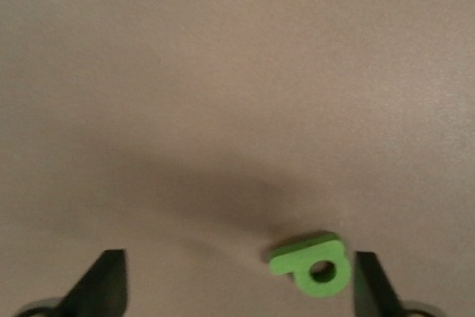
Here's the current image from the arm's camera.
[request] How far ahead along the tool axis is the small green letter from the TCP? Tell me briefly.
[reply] 1.6 cm ahead.
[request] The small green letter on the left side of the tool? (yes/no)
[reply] No
